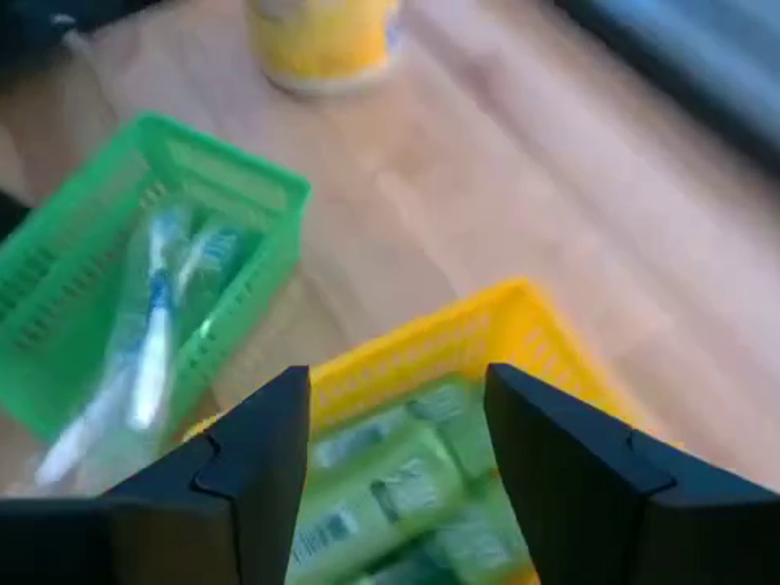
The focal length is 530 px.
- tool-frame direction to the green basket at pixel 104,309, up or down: down
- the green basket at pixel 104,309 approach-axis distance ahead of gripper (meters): 0.16
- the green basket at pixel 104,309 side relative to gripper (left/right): left
